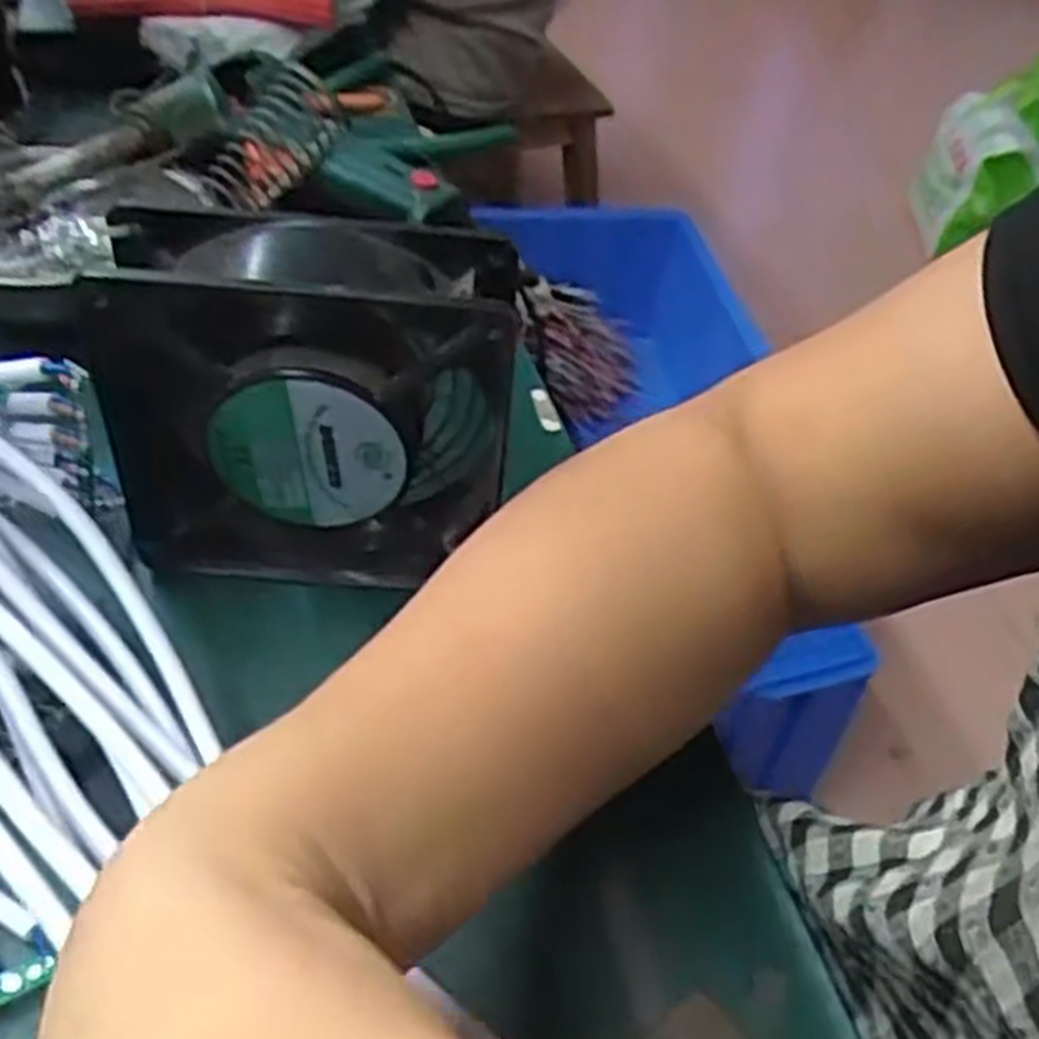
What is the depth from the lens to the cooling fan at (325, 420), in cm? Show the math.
Edge pixels: (86, 362), (514, 362)
Real size across the view: about 13.6 cm
Size in the image = 514 - 86 = 428 px
Focal length: about 1070 px
Distance = focal length * real size / size in the image = 1070 * 13.6 / 428 = 34.0 cm
